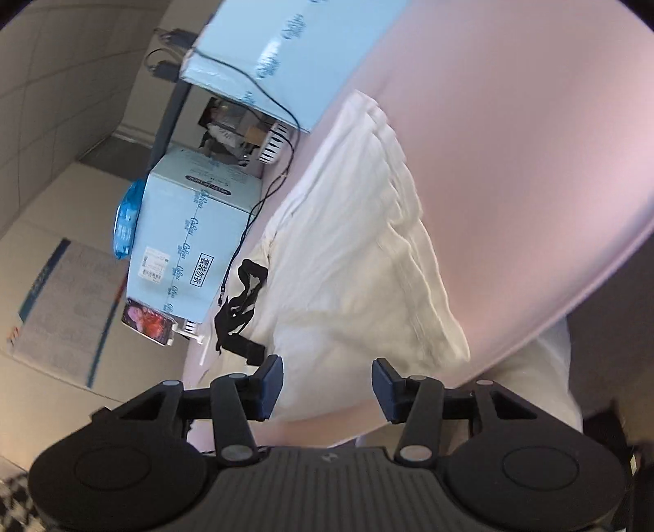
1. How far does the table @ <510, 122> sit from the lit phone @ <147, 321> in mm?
839 millimetres.
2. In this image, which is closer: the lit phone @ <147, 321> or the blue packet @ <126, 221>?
The blue packet.
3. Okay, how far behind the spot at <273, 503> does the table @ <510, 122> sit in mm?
97 millimetres.
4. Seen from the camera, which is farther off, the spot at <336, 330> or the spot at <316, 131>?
The spot at <316, 131>.
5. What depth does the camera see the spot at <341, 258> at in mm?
268 millimetres.
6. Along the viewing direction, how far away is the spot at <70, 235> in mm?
2015 millimetres.
